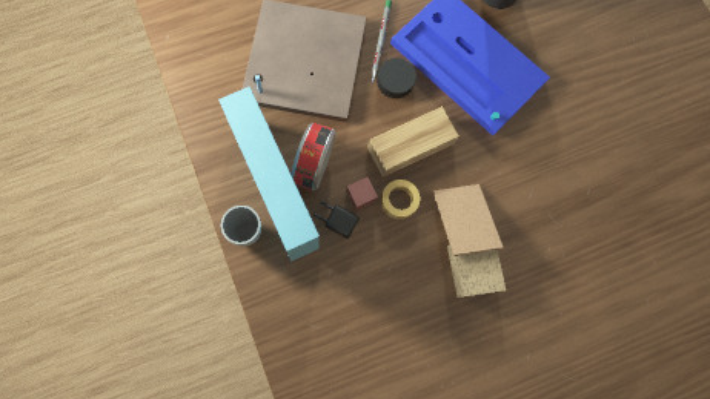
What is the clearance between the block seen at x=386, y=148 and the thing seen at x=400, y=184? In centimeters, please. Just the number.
1.4

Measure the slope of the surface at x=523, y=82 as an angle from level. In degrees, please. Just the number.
0

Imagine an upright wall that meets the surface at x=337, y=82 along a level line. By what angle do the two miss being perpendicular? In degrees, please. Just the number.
0

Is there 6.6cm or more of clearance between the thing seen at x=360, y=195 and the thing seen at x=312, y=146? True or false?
false

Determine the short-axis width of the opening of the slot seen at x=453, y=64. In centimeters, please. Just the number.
3.7

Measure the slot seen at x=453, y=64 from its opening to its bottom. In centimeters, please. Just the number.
0.8

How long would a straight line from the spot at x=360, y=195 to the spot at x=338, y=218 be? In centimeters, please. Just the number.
4.1

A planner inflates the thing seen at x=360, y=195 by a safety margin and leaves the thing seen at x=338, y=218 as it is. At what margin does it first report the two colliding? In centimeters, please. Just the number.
0.8

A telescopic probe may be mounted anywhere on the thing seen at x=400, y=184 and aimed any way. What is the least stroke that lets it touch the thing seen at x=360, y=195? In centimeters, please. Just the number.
0.7

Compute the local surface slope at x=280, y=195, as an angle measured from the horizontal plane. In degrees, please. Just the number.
0

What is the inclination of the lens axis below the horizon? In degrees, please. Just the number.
78

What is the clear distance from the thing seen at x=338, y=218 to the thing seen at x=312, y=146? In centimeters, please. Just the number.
1.9

